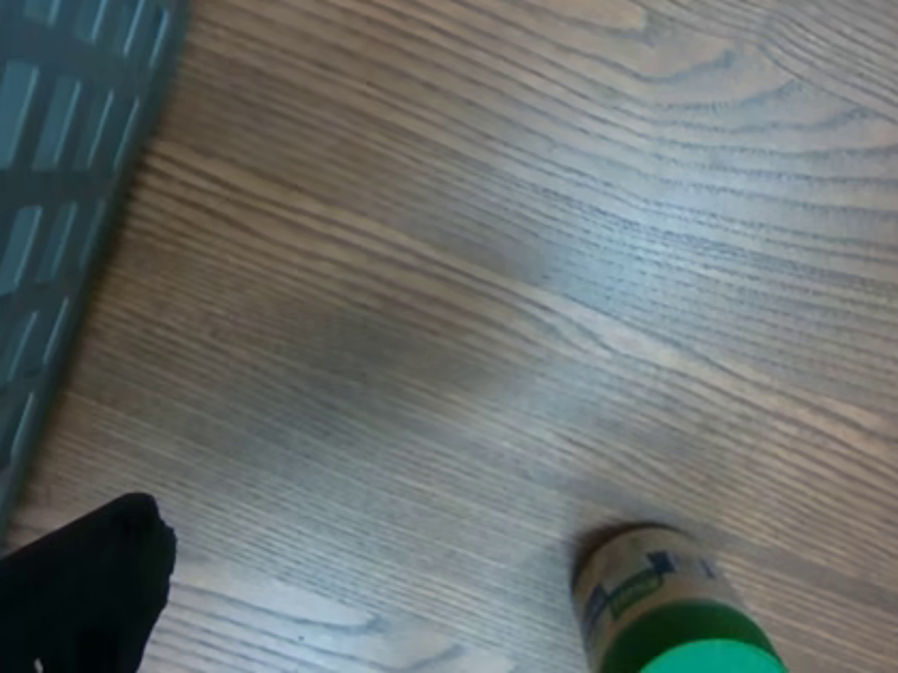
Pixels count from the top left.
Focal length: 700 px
end-effector offset to the grey slatted basket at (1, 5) ... 0.107 m left, 0.062 m up, 0.087 m forward
